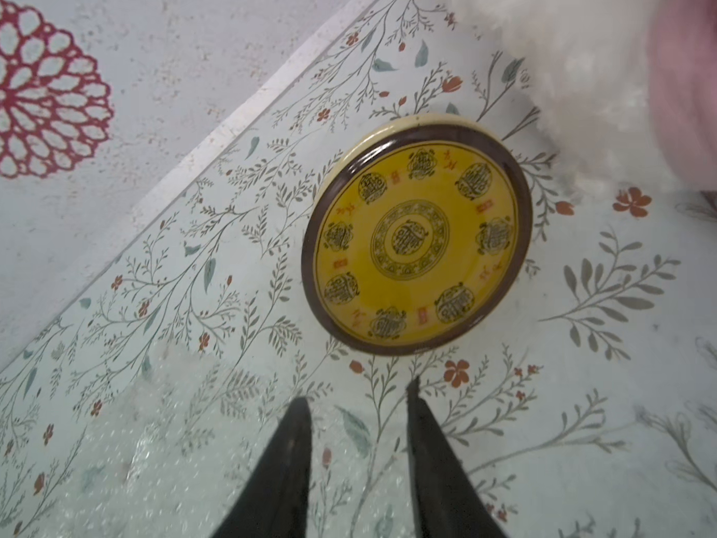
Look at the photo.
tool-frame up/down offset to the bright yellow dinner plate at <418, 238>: down: 0.9 in
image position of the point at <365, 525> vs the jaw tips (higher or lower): lower
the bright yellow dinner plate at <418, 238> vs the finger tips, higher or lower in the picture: higher
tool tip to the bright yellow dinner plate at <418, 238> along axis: 5.3 in
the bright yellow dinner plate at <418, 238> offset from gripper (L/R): right: 1.5 in
